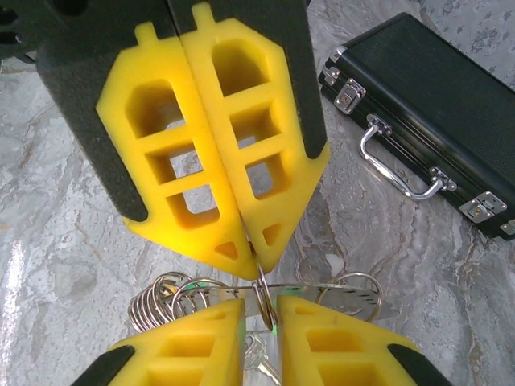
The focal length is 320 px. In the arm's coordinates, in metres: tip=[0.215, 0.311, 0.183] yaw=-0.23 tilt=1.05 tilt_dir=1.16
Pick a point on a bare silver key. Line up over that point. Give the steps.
Bare silver key: pixel (259, 358)
Going straight down, the gripper lands at: (196, 363)
Error right in the picture ≈ 0.046 m
Error up in the picture ≈ 0.004 m
Picture right, in the arm's axes = (cos(yaw), sin(yaw)) = (cos(-0.23), sin(-0.23)) = (0.974, -0.228)
Picture up, in the arm's axes = (-sin(yaw), cos(yaw)) = (0.228, 0.974)
Move = error right × picture right + error up × picture up = 0.046 × (0.974, -0.228) + 0.004 × (0.228, 0.974) = (0.046, -0.007) m
Goal = tip + move = (0.215, 0.311) + (0.046, -0.007) = (0.261, 0.304) m
Length of the move = √(0.046² + (-0.007)²) = 0.047 m
Already lined up (within 0.02 m)? 0.047 ≥ 0.02, so no
